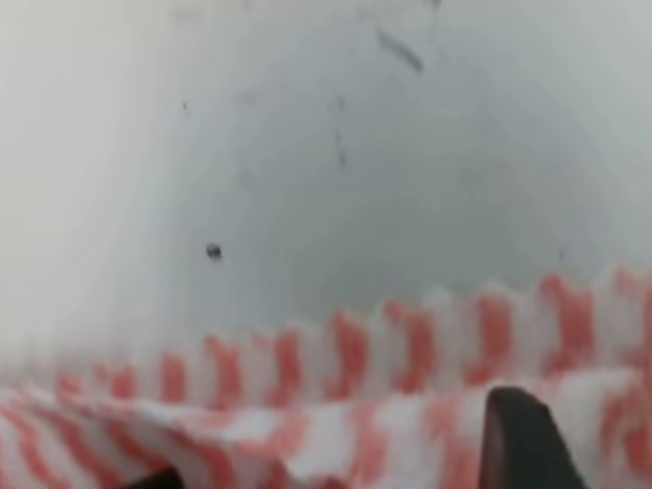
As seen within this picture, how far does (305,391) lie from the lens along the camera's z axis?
16.0 cm

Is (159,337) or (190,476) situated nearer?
(190,476)

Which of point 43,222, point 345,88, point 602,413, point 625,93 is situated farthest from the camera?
point 43,222

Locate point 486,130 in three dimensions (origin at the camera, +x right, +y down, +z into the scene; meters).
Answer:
(0.032, -0.023, 0.163)

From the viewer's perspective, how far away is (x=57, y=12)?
0.212 m

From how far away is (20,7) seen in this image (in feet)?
0.714

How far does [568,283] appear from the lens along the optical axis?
150 mm

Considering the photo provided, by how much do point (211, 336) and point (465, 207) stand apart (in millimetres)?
63

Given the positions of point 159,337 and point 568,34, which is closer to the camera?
point 568,34

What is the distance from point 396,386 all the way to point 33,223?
10.8 centimetres

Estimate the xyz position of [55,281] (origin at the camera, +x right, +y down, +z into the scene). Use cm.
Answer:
(-6.8, 0.9, 19.8)

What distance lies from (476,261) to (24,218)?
118 mm

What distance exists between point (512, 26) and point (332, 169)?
0.151ft

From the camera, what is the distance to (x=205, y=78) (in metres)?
0.191

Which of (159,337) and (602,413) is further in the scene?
(159,337)

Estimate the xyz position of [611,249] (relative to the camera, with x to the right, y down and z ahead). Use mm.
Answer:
(53, 1, 150)

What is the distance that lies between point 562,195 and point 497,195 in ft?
0.039

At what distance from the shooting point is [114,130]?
0.199 meters

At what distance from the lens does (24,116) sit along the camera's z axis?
0.211 meters

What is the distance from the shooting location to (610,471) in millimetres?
131

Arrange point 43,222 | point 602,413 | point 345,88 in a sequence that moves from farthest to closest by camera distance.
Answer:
point 43,222 > point 345,88 > point 602,413

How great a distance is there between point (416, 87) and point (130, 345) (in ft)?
0.288

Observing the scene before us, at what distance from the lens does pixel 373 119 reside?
0.172 meters
